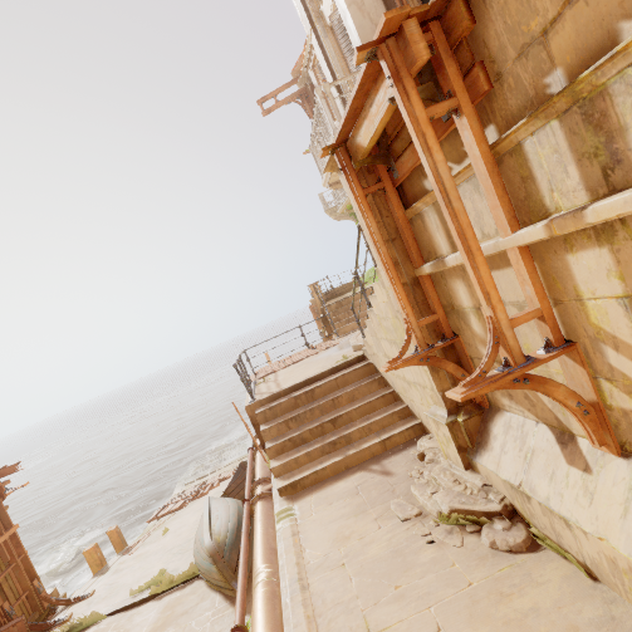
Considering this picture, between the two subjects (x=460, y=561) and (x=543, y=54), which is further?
(x=460, y=561)

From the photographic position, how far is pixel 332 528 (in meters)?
5.52

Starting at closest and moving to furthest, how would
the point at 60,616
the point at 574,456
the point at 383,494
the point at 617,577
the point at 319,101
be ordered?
the point at 617,577 < the point at 574,456 < the point at 383,494 < the point at 319,101 < the point at 60,616

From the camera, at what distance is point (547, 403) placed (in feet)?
12.4

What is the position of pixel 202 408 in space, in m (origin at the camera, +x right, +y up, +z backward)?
(-17.96, -14.78, -62.05)

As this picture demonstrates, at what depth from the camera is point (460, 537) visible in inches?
172

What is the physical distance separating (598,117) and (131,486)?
40256 millimetres

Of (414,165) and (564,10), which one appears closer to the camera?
(564,10)

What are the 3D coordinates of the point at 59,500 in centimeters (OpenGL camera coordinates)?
(-2718, -1960, -4046)

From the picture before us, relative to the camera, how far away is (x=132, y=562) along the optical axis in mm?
13029

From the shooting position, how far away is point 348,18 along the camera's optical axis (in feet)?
29.4

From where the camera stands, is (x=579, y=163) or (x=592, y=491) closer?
(x=579, y=163)

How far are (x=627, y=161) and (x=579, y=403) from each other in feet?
5.83

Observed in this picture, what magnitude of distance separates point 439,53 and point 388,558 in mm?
4883

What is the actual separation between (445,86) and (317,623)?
501 centimetres

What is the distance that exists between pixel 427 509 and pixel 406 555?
76cm

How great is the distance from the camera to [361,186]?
15.6 ft

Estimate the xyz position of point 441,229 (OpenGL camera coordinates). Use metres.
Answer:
(1.29, 0.89, -4.28)

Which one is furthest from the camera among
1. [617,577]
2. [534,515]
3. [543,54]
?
[534,515]

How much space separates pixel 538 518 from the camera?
390 centimetres

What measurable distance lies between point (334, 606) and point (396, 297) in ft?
11.2

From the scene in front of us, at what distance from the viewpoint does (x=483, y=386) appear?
301 cm

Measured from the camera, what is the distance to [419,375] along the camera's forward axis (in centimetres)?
648
